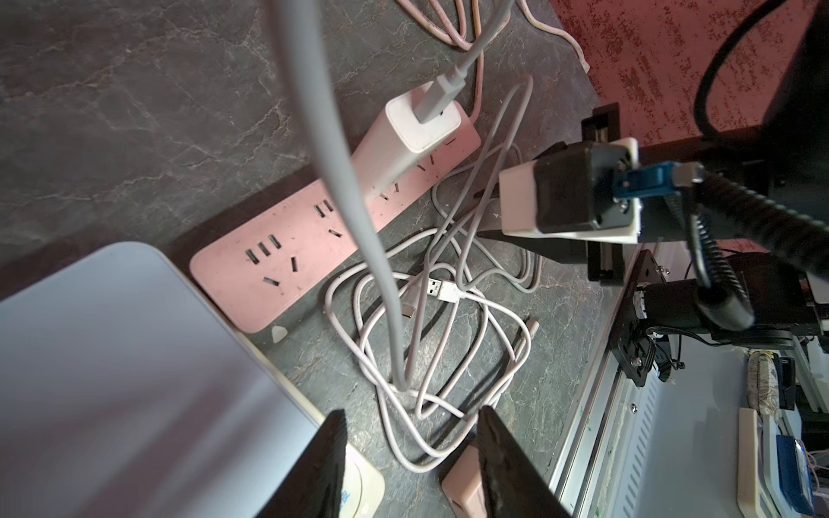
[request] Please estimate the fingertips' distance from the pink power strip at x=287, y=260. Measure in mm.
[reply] About 98mm.
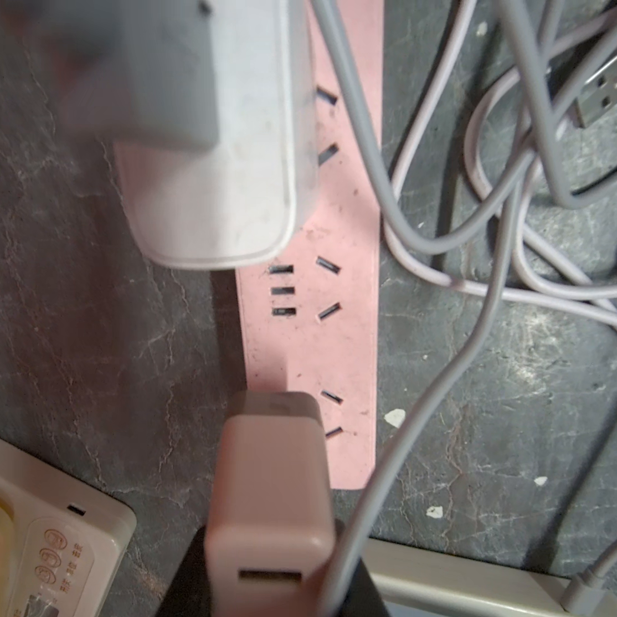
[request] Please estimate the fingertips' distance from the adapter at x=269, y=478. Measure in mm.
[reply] About 27mm.
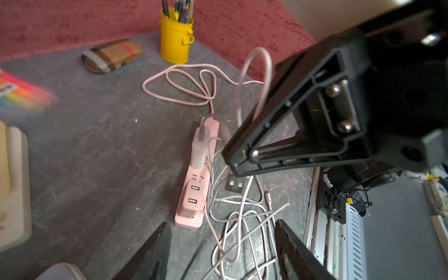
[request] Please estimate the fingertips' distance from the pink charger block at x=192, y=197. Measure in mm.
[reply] About 137mm.
